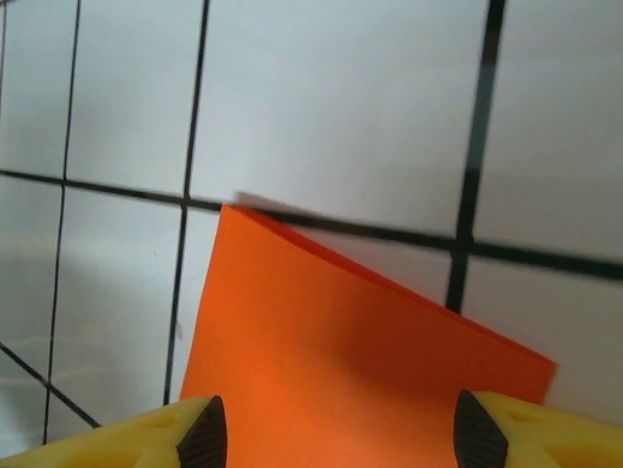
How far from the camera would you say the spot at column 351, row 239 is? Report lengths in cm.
Close to 11.7 centimetres.

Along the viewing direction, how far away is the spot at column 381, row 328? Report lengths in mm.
The spot at column 381, row 328 sits about 107 millimetres away.

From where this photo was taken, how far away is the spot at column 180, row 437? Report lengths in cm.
Close to 7.3 centimetres.

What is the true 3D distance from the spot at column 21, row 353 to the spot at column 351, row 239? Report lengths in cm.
Roughly 22.8 centimetres.

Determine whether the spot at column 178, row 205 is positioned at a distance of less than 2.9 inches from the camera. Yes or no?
no

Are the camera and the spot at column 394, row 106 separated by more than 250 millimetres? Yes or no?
no

